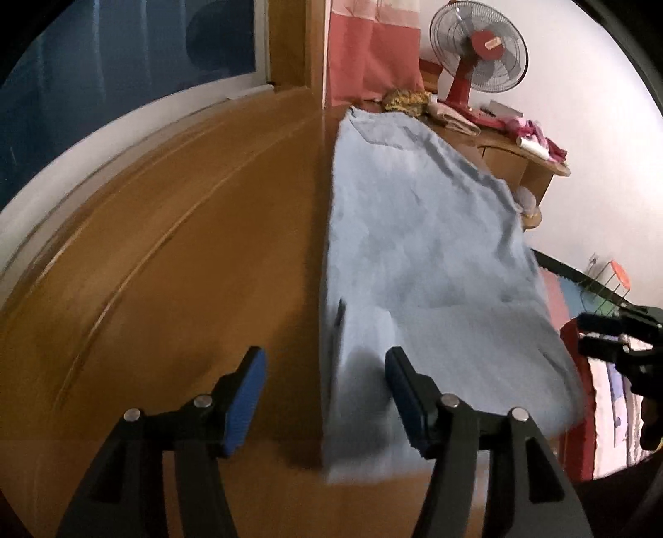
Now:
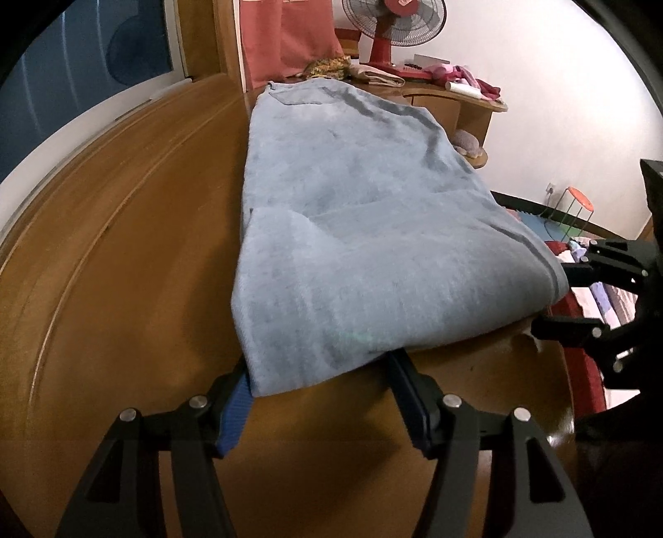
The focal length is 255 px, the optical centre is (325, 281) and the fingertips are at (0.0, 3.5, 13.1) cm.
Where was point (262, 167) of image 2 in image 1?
[345, 228]
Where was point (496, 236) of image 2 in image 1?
[544, 368]
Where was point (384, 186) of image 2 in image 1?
[459, 282]
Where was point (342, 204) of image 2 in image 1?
[418, 297]
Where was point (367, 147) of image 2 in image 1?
[447, 223]
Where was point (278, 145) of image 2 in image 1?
[360, 198]
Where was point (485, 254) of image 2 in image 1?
[530, 393]
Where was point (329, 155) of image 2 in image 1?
[411, 226]
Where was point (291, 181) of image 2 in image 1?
[374, 260]
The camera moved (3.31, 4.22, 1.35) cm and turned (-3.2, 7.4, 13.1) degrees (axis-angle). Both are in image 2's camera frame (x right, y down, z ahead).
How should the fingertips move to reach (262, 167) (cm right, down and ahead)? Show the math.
Match in image 1: (345, 228)
Lens distortion: too large to triangulate
Depth by eye ≈ 20.1 cm
Right of the camera ≈ -5.5 cm
Down from the camera ≈ -9.9 cm
From the fingertips = (right, down, depth) − fingertips = (-5.5, -9.9, 20.1) − (0.0, 3.5, 13.1) = (-5.5, -13.4, 7.0) cm
Between the fingers? no
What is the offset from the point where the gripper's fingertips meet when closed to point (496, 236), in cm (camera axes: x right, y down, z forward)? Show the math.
Match in image 1: (544, 368)
Lens distortion: too large to triangulate
Depth by eye ≈ 12.7 cm
Right of the camera ≈ 10.3 cm
Down from the camera ≈ -2.7 cm
From the fingertips = (right, down, depth) − fingertips = (10.3, -2.7, 12.7) − (0.0, 3.5, 13.1) = (10.3, -6.2, -0.4) cm
Between the fingers? no
